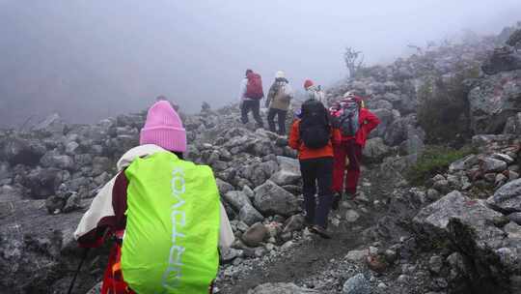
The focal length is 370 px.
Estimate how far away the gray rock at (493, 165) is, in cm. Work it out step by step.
Endpoints: (479, 164), (507, 164)
Actual span ≈ 37.4 cm
Span in the image = 507 - 479 = 28 px
Depth = focal length × actual span / span in the image = 370 × 37.4 / 28 = 494.2 cm
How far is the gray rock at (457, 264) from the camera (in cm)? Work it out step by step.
Endpoints: (452, 253), (463, 273)
Actual span ≈ 21.8 cm
Span in the image = √((463 - 452)² + (273 - 253)²) = 23 px
Depth = focal length × actual span / span in the image = 370 × 21.8 / 23 = 350.7 cm
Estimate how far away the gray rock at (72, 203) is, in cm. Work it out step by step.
Endpoints: (71, 192), (71, 211)
Actual span ≈ 32.9 cm
Span in the image = 211 - 192 = 19 px
Depth = focal length × actual span / span in the image = 370 × 32.9 / 19 = 640.7 cm
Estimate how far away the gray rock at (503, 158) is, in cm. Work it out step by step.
Endpoints: (494, 153), (513, 161)
Actual span ≈ 29.4 cm
Span in the image = √((513 - 494)² + (161 - 153)²) = 21 px
Depth = focal length × actual span / span in the image = 370 × 29.4 / 21 = 518.0 cm
